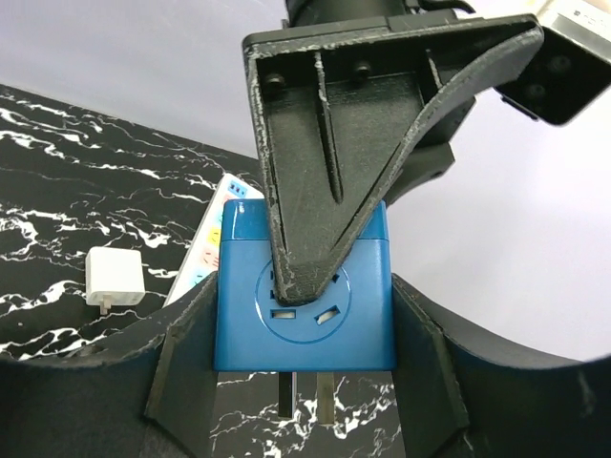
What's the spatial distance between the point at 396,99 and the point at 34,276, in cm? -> About 41.0cm.
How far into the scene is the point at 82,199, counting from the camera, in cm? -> I'd estimate 46.8cm.
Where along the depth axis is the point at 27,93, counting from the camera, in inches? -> Maybe 20.3in.
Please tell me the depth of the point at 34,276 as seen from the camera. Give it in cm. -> 37.9cm from the camera.
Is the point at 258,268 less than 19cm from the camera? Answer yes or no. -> yes
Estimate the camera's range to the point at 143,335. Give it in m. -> Close to 0.085m.
